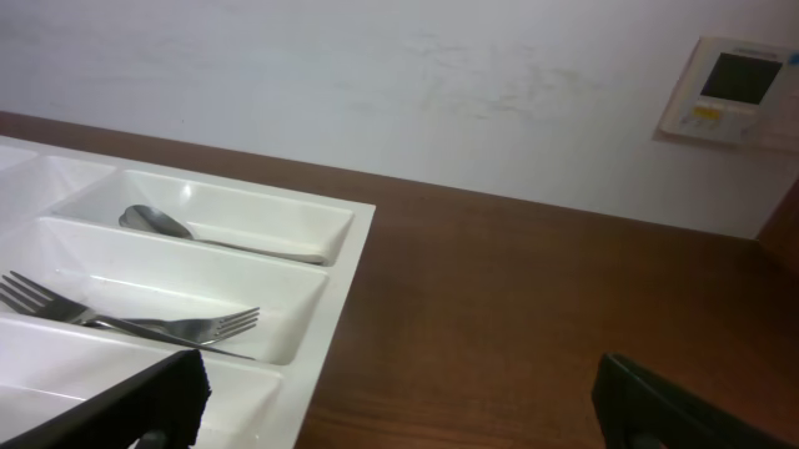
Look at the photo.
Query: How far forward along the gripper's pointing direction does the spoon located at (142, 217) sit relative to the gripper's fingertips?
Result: around 294 mm
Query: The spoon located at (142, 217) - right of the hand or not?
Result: nope
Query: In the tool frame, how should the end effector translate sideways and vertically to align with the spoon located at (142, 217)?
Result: 255 mm to the left / 91 mm down
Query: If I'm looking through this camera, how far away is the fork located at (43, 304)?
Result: around 292 mm
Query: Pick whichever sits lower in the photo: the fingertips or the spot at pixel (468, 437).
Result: the spot at pixel (468, 437)
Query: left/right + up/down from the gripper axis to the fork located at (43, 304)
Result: 258 mm to the left / 104 mm down
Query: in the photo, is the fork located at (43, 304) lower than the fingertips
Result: nope
